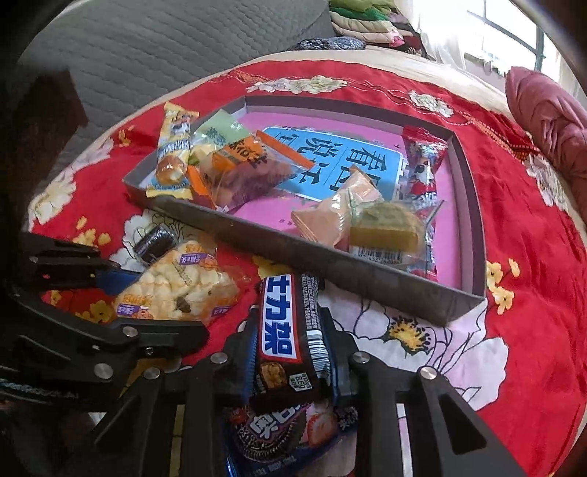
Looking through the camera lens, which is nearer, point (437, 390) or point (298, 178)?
point (437, 390)

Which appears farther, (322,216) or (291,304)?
(322,216)

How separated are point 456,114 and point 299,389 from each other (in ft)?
1.550

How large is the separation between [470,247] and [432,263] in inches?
1.72

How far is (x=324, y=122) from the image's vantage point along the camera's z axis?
0.253 meters

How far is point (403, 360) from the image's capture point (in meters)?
0.100

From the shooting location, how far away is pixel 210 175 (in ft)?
0.495

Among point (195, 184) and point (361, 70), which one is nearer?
point (195, 184)

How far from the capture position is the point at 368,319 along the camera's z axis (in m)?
0.116

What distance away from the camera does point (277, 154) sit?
0.154 metres

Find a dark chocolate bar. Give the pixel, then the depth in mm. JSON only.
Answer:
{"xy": [282, 330], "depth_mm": 93}

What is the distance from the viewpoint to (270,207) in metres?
0.167

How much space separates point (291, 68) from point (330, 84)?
20.9 cm

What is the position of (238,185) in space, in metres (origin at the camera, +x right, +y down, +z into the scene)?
(-0.037, -0.051, 0.151)

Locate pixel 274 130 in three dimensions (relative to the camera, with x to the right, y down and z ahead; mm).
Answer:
(-20, -156, 248)

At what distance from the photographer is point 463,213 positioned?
0.138 m

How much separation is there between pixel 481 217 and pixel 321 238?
11.3 cm

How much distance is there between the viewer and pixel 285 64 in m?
0.471
